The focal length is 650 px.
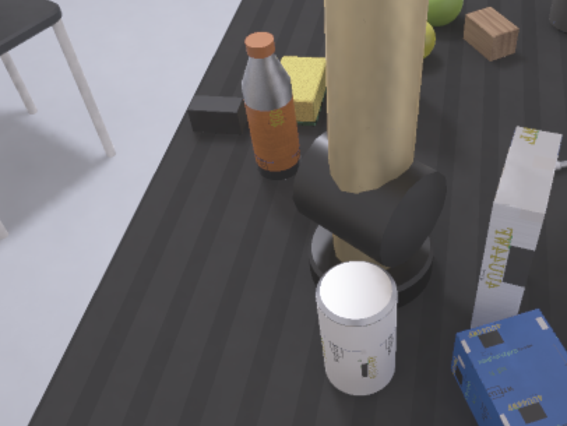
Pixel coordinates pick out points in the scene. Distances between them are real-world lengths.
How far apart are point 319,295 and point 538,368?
19.0 cm

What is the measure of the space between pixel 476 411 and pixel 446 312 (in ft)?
0.382

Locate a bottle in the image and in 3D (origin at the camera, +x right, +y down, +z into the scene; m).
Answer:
(270, 109), at (-0.014, -0.113, 0.722)

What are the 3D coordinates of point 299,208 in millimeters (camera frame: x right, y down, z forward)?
(16, -4, 630)

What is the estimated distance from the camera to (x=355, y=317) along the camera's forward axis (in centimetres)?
50.0

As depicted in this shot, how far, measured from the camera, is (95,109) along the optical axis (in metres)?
1.819

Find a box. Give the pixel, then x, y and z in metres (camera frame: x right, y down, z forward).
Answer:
[516,224], at (0.178, 0.009, 0.489)

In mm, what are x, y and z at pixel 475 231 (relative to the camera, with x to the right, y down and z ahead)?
(212, 20, 706)

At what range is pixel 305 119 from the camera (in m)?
0.856

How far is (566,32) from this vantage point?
3.085 feet

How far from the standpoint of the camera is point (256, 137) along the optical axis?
2.494ft

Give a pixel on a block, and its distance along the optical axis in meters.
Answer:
[490,34], 0.894 meters

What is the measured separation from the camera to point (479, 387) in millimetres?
523

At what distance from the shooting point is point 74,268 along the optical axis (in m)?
1.649

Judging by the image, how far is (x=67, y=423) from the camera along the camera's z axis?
602 millimetres
